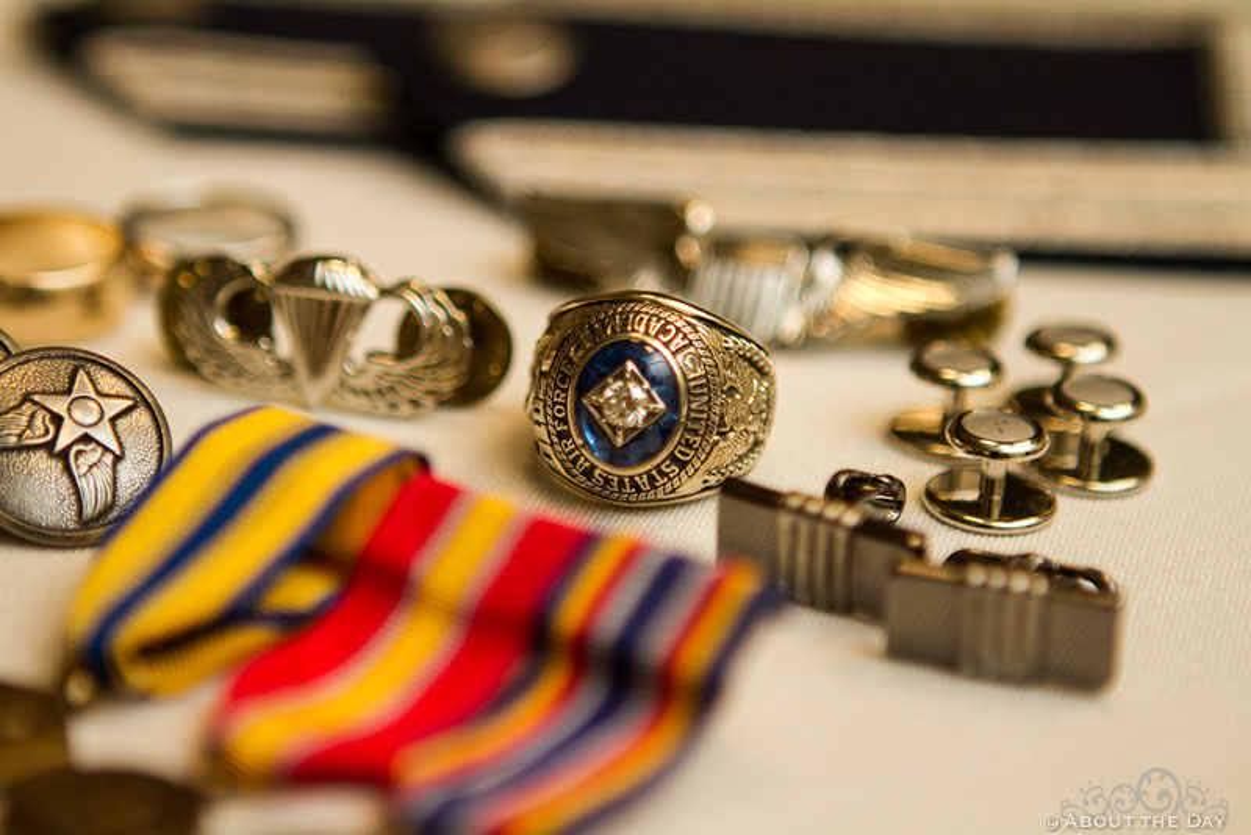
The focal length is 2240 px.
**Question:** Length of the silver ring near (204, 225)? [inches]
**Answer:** 0.8 in

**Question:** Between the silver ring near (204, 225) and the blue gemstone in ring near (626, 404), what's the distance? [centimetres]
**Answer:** 8.6 cm

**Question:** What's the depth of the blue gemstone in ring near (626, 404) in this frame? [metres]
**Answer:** 0.214 m

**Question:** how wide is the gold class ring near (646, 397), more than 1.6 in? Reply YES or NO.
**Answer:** NO

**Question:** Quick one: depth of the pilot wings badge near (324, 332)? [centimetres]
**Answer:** 23.1 cm

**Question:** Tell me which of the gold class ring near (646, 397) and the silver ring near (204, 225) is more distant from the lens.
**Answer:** the silver ring

